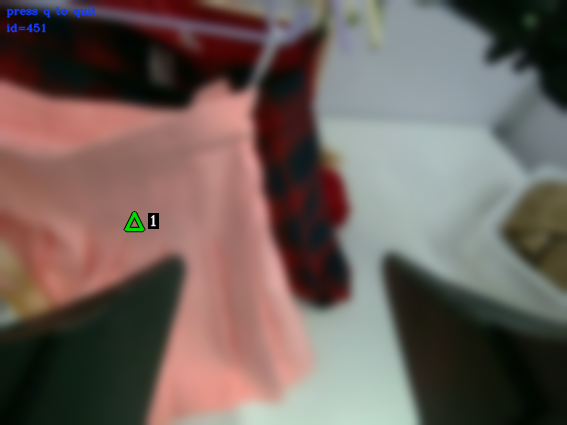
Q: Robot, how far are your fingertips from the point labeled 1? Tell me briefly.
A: The straight-line distance between the gripper tips and the point labeled 1 is 242 millimetres.
